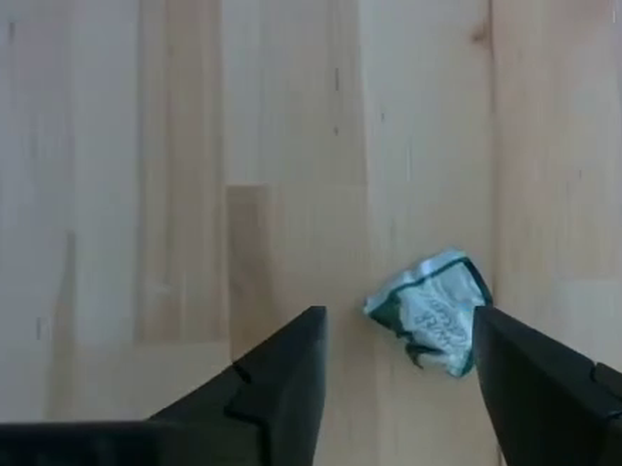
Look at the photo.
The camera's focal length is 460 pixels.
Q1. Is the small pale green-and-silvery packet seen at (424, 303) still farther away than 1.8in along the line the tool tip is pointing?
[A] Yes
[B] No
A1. [B] No

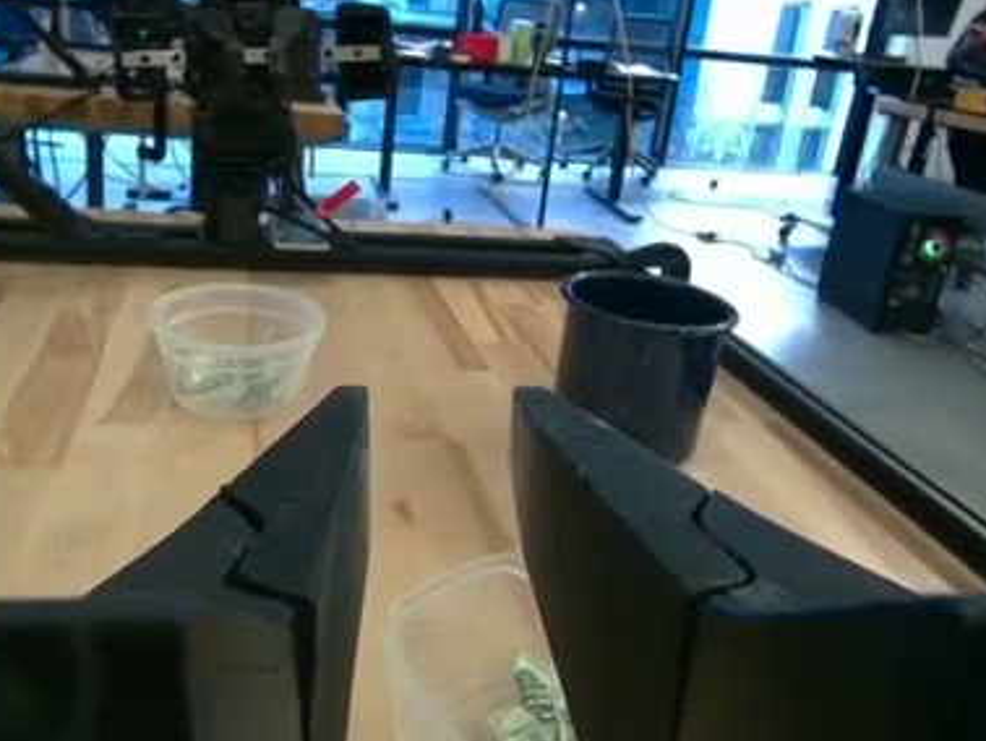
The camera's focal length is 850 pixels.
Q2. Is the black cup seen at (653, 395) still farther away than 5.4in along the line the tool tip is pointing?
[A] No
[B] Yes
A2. [B] Yes

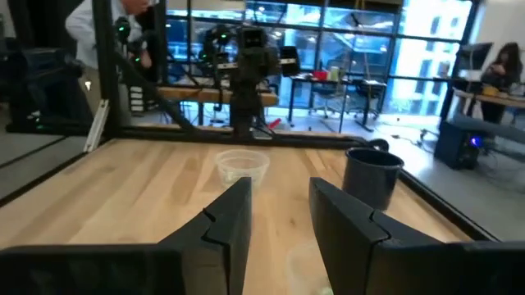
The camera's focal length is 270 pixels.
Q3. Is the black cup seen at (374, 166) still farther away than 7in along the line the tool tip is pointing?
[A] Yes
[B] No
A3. [A] Yes

